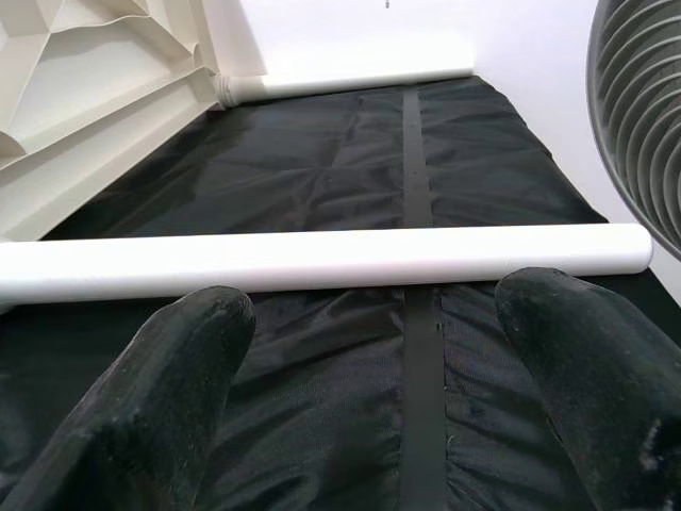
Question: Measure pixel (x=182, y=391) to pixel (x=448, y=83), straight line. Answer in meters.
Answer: 0.627 m

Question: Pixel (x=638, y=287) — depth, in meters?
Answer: 0.223 m

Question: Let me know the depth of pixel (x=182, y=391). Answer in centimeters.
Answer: 6.8 cm

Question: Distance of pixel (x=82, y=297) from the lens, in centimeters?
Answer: 24.0 cm

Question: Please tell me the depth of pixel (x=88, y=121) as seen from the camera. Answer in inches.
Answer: 15.0 in

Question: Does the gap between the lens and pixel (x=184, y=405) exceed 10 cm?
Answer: nope

